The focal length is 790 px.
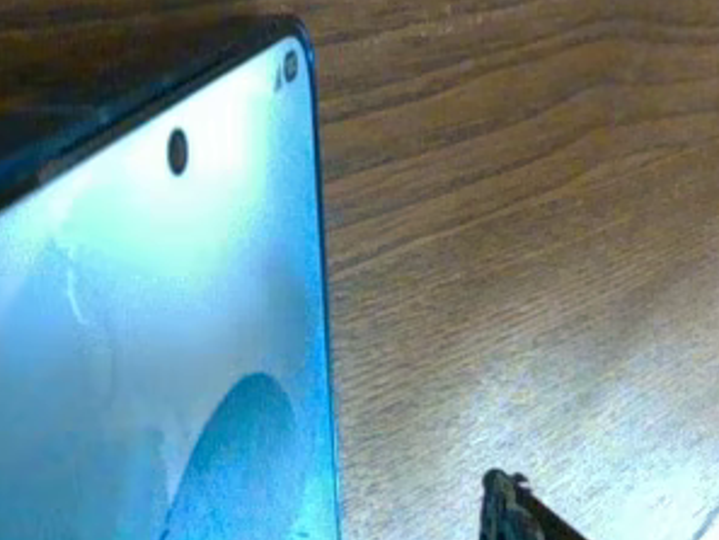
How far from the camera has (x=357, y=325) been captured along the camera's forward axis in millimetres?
119

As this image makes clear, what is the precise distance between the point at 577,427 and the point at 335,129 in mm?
99

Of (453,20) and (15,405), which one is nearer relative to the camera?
(15,405)

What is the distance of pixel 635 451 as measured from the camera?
0.195 m

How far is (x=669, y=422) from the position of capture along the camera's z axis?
0.203 metres

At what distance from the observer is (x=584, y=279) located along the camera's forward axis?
15.7 cm

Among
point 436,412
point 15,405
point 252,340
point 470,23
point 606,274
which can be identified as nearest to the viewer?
point 15,405

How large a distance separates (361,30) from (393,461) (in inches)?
2.81

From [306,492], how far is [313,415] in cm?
1.2

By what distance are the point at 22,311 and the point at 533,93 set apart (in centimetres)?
9.0

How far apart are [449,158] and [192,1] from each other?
0.162ft

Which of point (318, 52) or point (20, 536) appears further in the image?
point (318, 52)

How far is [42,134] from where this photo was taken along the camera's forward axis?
0.072 m

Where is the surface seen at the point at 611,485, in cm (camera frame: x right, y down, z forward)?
(6.0, 5.1, 19.3)

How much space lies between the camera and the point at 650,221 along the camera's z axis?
0.545 ft

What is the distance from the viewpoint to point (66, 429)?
0.076 m

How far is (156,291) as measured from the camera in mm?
80

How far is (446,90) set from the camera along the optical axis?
0.379ft

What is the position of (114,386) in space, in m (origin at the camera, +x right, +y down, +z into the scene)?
(-0.025, 0.012, 0.079)

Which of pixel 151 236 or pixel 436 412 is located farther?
pixel 436 412

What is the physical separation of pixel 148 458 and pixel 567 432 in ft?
0.357

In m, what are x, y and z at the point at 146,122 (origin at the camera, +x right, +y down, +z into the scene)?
(-0.020, -0.014, 0.074)

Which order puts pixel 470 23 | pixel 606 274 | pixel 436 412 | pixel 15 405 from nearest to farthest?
pixel 15 405 < pixel 470 23 < pixel 436 412 < pixel 606 274
